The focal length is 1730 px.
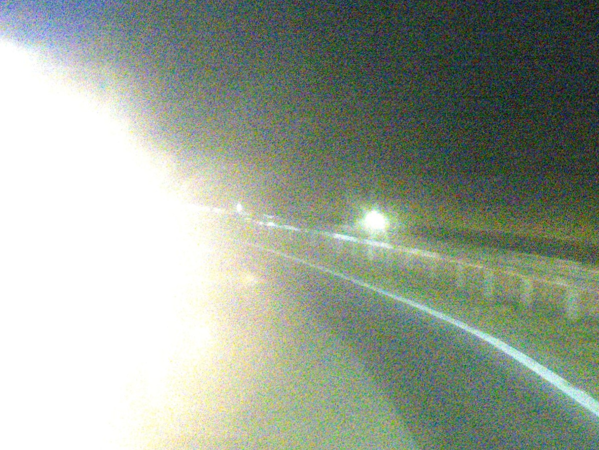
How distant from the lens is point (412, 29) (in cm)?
4743

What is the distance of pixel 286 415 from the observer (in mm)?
12529

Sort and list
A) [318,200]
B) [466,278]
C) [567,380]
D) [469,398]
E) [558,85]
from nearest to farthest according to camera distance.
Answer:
[469,398], [567,380], [466,278], [558,85], [318,200]

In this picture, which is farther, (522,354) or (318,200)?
(318,200)

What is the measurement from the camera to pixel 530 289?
988 inches

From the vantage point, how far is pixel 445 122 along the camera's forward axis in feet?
145

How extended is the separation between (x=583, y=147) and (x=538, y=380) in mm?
18330

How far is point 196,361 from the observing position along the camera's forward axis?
52.3 feet

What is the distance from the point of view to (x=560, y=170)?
3241 centimetres

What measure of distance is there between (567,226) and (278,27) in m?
37.5

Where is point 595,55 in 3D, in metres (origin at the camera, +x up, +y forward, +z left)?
(3.05, 31.30, -5.38)

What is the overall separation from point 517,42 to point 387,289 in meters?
12.5

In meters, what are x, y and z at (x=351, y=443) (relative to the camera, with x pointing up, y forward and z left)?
(-1.35, 10.74, -0.32)

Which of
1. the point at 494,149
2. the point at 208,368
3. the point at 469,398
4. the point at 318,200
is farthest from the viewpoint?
the point at 318,200

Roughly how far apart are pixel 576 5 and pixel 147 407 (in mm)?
21474

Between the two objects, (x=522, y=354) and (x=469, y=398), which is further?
(x=522, y=354)

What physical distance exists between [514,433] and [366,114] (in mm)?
48051

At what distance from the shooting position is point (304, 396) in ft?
44.4

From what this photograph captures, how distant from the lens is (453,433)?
36.4 ft

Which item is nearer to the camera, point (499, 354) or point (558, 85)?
point (499, 354)

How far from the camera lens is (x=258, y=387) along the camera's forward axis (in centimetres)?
1392

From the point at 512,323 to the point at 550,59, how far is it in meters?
19.1

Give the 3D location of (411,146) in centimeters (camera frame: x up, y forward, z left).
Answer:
(225, 4999, -324)
